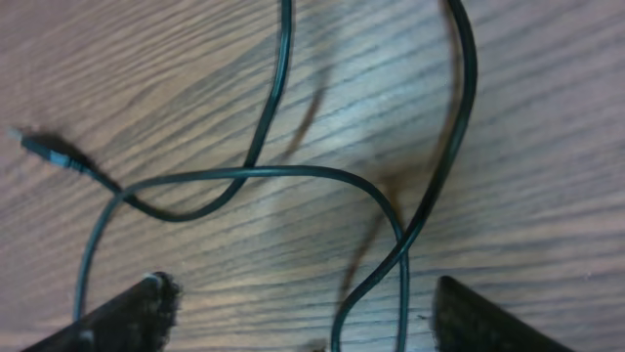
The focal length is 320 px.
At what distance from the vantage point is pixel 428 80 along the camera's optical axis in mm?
145

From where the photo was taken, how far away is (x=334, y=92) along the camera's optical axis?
0.510 ft

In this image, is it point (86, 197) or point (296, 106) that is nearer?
point (296, 106)

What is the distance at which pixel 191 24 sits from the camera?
0.559ft

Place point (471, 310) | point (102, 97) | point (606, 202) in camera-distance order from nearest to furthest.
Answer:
point (471, 310) < point (606, 202) < point (102, 97)

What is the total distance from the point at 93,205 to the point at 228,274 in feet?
0.32

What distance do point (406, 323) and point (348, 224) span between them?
56 mm

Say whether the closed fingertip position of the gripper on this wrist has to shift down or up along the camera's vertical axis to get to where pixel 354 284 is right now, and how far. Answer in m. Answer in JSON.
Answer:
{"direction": "down", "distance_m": 0.021}

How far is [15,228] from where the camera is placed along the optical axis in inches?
8.47

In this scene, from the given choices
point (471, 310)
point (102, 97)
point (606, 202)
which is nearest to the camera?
point (471, 310)

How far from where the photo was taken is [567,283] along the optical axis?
5.46 inches

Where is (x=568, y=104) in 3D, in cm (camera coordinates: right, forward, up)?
(11.0, 13.3, 3.0)

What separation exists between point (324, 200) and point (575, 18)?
0.434ft

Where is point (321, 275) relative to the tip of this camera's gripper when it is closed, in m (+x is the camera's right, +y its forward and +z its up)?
(0.007, 0.071, -0.018)

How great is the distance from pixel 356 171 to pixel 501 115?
68 mm

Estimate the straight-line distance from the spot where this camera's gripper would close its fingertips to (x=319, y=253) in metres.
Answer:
0.07

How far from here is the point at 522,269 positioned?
14.3 cm

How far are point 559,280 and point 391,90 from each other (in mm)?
113

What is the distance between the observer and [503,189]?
14.2 centimetres

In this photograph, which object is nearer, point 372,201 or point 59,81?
point 372,201

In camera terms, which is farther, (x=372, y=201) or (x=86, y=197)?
(x=86, y=197)

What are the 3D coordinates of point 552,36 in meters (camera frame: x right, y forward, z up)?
(0.102, 0.132, 0.058)

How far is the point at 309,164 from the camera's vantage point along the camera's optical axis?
16.2 cm

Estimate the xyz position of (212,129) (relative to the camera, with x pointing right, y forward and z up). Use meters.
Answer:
(-0.053, 0.173, 0.024)

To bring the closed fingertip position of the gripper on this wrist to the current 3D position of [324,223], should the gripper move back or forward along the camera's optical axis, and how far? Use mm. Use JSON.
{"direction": "forward", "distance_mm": 68}

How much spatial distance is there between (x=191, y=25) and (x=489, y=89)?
0.15 metres

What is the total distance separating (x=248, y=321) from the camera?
179mm
